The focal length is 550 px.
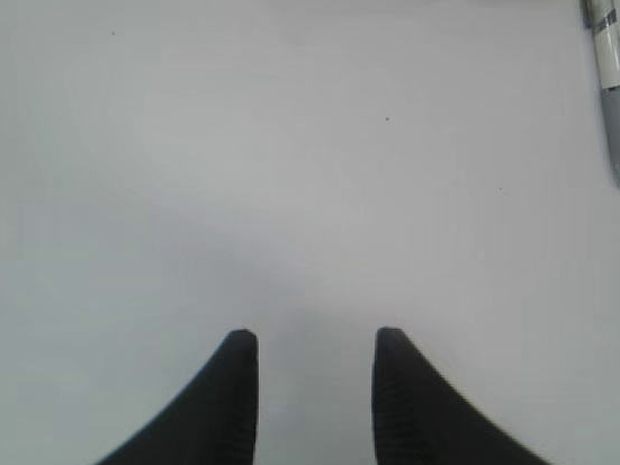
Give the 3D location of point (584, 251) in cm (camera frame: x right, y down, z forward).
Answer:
(14.8, 1.0, 30.3)

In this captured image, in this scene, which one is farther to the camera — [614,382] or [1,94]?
[614,382]

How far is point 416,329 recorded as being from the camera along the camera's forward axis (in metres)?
0.294

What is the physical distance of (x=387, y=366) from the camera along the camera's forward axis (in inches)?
3.95

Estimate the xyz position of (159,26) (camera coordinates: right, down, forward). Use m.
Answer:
(-0.076, -0.104, 0.279)

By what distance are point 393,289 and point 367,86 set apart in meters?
0.108

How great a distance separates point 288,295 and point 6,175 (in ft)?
0.498

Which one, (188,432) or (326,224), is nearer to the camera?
(188,432)

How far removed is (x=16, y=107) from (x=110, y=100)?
45mm

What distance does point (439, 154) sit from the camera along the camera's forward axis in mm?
294

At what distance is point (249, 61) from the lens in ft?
0.930

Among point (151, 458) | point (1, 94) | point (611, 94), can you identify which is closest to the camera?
point (151, 458)

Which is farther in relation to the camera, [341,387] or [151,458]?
[341,387]

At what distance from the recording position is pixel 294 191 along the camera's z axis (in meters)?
0.287

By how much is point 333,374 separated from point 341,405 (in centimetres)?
1.7

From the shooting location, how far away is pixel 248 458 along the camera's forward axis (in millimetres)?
107

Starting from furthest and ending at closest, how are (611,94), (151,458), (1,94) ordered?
(611,94) > (1,94) > (151,458)

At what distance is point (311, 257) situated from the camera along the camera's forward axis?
288 millimetres

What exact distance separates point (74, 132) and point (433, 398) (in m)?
0.244

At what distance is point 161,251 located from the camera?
28.1 cm

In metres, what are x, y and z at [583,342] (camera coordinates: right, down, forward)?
(0.148, 0.059, 0.304)

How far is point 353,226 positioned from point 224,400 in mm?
208

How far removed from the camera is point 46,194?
27.5 centimetres
